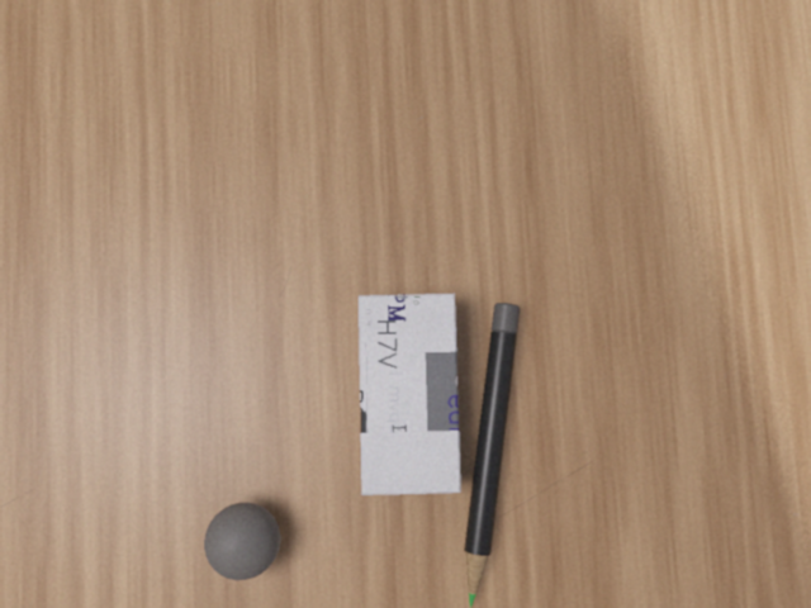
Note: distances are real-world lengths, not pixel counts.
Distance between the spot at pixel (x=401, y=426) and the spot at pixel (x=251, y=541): 0.078 m
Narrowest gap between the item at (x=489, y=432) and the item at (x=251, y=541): 0.081 m
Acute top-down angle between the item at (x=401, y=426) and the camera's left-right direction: 89°
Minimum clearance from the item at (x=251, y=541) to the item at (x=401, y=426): 0.040 m
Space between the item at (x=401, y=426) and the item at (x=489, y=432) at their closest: 0.007 m
